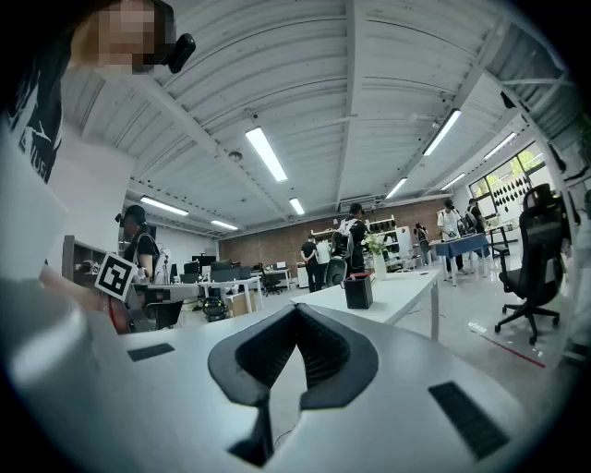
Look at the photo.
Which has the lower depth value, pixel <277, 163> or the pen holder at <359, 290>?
The pen holder at <359, 290>.
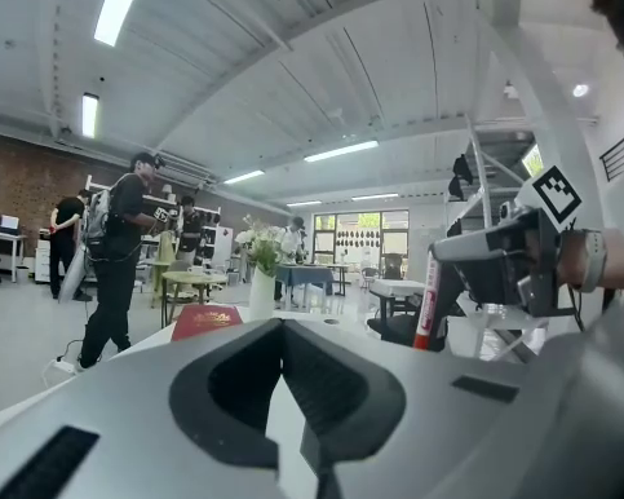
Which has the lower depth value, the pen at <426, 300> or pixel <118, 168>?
The pen at <426, 300>.
